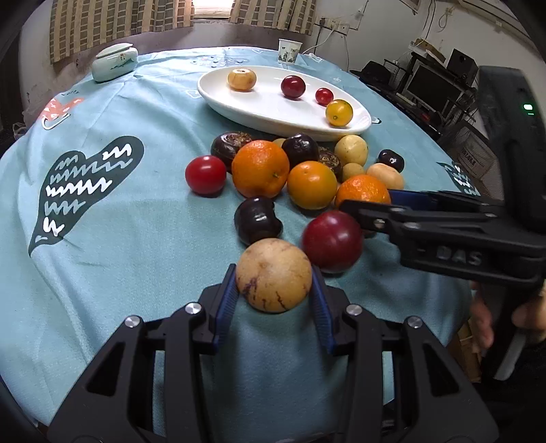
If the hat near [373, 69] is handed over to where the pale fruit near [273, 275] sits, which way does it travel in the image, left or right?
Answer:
left
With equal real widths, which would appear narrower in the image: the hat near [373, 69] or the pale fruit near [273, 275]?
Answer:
the hat
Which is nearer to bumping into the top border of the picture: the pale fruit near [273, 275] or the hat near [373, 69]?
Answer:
the hat
